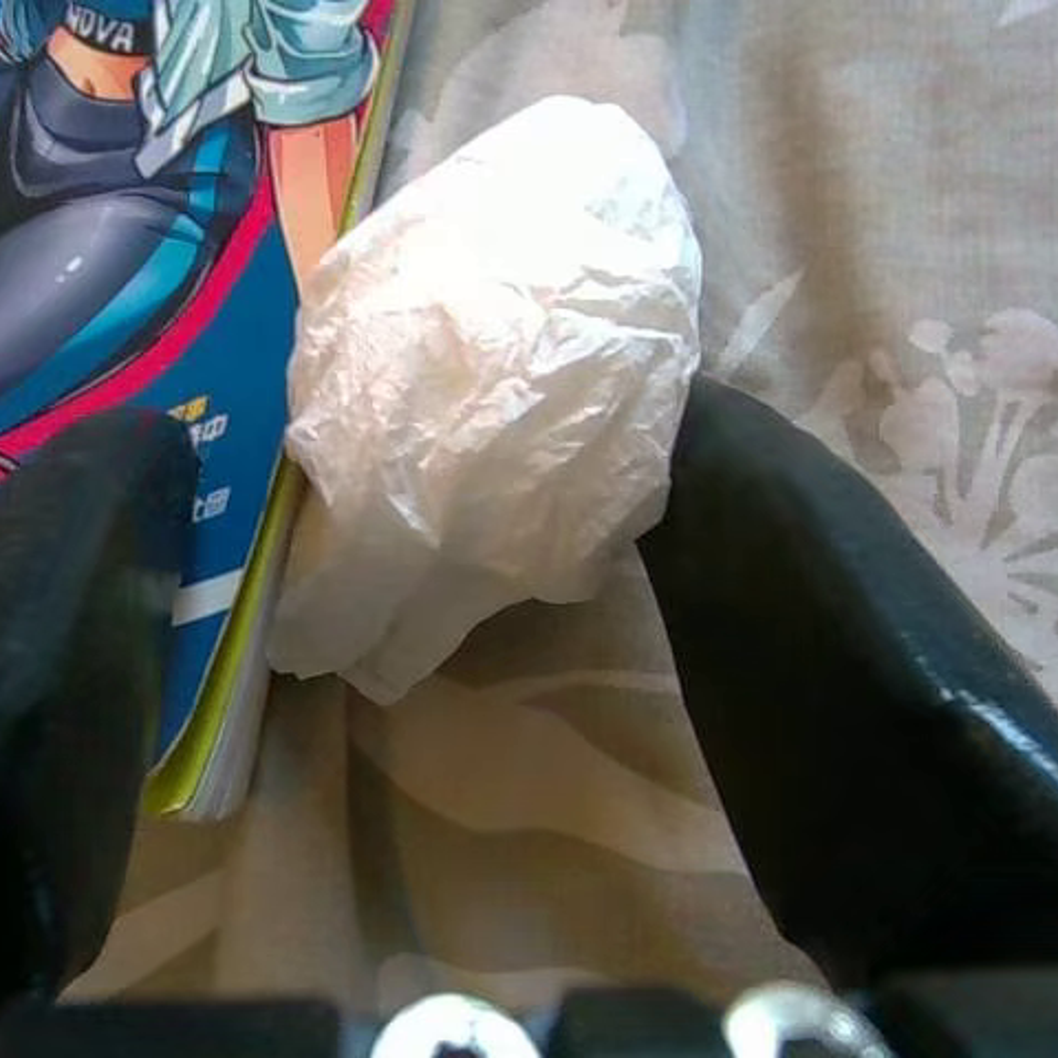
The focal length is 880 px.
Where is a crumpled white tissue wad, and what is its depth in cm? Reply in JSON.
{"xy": [497, 375], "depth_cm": 7.7}
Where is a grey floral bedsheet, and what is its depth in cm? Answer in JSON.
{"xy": [873, 263], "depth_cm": 11.3}
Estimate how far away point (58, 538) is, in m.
0.06
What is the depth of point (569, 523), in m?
0.08
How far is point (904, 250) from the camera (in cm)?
11.3
